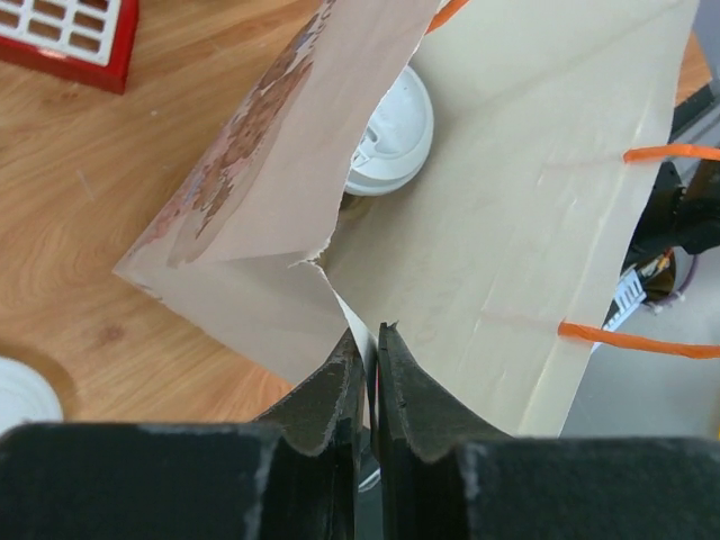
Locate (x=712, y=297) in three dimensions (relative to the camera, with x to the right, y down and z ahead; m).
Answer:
(0.450, 0.035, 0.599)

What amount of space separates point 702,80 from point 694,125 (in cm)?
6.7

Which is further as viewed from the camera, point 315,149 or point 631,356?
point 631,356

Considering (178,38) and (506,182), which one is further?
(178,38)

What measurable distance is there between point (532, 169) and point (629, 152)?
1.59 inches

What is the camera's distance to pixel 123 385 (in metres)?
0.343

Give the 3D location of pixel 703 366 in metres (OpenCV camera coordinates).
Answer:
(0.432, 0.121, 0.589)

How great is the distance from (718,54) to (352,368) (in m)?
0.808

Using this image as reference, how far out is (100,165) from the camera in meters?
0.344

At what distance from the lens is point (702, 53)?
0.634m

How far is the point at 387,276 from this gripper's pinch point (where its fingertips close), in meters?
0.115

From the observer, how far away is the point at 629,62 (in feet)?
0.678

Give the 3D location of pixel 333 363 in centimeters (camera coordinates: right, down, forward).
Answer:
(-0.6, 2.1, 10.7)

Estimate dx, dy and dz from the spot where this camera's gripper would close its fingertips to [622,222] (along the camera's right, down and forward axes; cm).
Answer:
(9.4, -3.7, 2.8)

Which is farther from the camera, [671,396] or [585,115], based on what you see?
[671,396]

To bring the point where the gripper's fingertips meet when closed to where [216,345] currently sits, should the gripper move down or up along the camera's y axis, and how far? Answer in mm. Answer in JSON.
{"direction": "down", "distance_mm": 38}

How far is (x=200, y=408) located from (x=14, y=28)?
10.75 inches

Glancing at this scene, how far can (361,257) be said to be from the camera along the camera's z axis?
0.299m

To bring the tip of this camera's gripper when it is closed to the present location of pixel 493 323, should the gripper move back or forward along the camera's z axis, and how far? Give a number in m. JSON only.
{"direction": "forward", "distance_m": 0.042}

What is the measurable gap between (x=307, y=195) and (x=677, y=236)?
1.569 feet

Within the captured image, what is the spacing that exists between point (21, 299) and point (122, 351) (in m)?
0.070

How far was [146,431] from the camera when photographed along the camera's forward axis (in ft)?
0.111

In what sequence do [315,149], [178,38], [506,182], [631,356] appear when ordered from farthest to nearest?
[631,356]
[178,38]
[506,182]
[315,149]

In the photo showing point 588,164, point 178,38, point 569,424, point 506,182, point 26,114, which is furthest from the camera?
point 569,424

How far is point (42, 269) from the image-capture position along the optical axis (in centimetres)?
32.8

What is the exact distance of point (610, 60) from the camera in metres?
0.213

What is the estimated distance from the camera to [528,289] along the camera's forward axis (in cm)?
18.7
